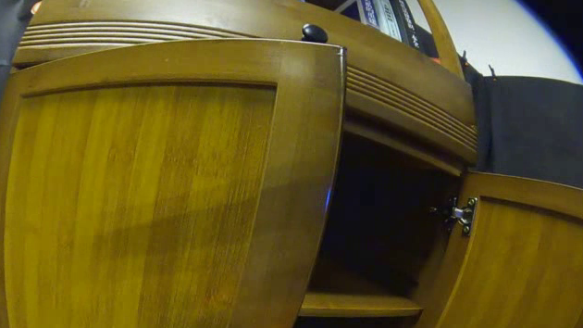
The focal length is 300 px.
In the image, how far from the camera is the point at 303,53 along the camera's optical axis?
4.57 inches

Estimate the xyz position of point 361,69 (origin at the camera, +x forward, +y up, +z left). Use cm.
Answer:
(17.5, 6.8, -4.8)

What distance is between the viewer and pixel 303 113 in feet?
0.38

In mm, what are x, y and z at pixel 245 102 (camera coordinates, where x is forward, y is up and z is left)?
(120, 29, 17)

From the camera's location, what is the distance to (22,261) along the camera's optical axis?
10.7cm

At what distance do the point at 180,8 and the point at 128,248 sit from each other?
0.479 ft

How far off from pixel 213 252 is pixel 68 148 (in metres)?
0.09

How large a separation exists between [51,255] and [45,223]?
2.0 centimetres

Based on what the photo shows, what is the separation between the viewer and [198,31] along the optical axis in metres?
0.14

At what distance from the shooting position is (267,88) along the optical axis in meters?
0.12

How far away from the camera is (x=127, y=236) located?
0.371ft

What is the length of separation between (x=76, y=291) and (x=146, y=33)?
0.16 metres

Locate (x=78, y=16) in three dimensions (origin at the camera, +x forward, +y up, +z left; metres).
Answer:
(0.118, 0.106, 0.103)

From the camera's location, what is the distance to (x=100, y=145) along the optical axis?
117mm

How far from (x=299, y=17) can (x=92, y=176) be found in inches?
5.93

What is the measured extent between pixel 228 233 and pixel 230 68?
0.256 feet

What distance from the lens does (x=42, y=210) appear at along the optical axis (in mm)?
111

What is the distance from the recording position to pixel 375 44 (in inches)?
6.90
